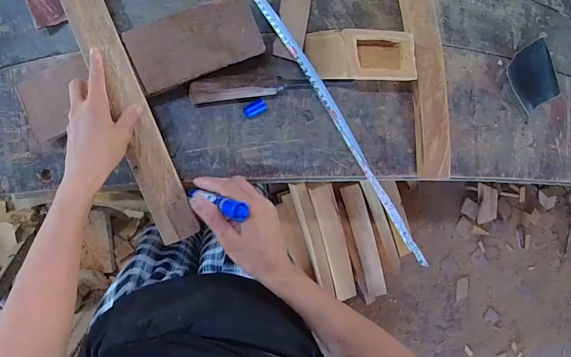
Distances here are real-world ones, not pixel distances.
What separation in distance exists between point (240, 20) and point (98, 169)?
25.0 cm

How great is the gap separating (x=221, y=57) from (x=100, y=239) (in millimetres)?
956

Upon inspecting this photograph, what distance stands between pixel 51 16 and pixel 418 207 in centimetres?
128.6

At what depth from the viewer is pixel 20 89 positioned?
416 millimetres

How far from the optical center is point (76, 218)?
0.311 meters

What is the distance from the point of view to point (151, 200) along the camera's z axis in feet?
1.448

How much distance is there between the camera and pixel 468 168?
1.893 feet

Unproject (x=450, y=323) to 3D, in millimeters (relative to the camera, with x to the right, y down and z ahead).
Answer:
(770, 593, 1515)

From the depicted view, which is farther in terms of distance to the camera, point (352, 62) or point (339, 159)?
point (339, 159)

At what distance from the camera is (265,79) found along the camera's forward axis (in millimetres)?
487

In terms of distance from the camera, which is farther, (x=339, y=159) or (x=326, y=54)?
(x=339, y=159)

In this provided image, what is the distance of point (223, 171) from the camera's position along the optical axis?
1.711 feet

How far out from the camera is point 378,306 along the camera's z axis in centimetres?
142.8

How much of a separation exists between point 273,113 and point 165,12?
201 mm

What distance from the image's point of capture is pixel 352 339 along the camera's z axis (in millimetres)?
373

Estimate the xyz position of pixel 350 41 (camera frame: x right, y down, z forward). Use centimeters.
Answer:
(9.1, -17.4, 46.8)

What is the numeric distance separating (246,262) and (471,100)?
43.8cm

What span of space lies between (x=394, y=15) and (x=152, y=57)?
34.9 centimetres

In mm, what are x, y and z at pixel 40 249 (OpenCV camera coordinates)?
(-212, 60, 281)

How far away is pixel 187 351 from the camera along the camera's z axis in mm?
292
